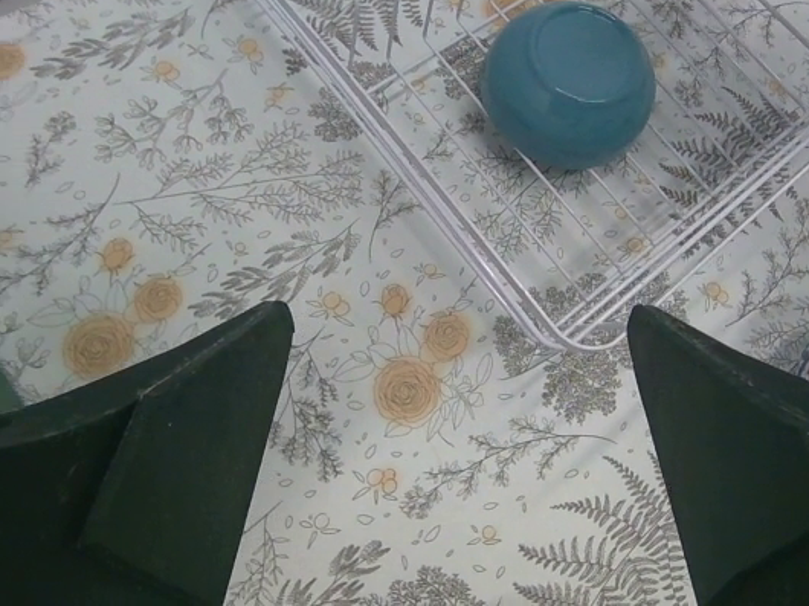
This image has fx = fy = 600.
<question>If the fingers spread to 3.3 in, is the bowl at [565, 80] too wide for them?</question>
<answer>yes</answer>
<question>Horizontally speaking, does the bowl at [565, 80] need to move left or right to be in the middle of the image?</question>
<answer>left</answer>
